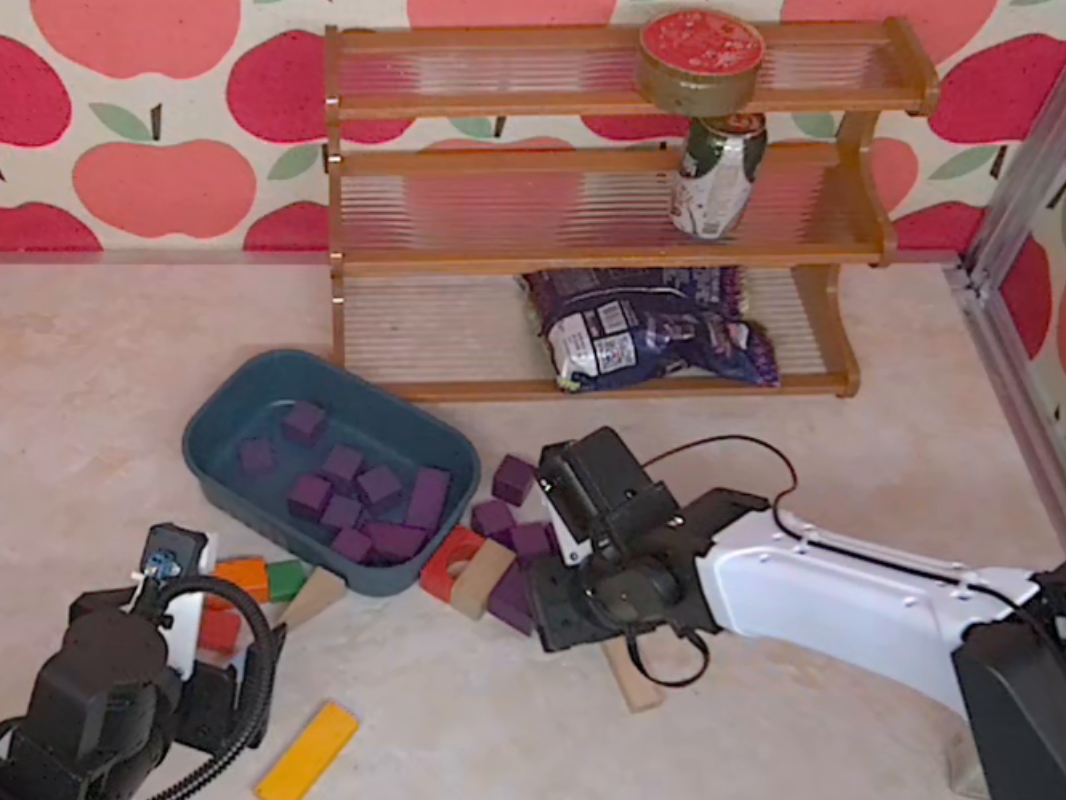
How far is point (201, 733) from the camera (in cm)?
73.9
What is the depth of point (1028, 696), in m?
0.477
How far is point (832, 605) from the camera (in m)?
0.590
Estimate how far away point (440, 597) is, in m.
0.975
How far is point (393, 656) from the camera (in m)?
0.953
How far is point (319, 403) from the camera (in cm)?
108.5
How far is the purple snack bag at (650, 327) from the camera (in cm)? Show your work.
Edge pixels: (539, 327), (762, 327)
Real span: about 20.5 cm
Span in pixels = 762 - 539 = 223 px
Focal length: about 1170 px
Depth = focal length * real span / span in pixels = 1170 * 20.5 / 223 = 107.6 cm
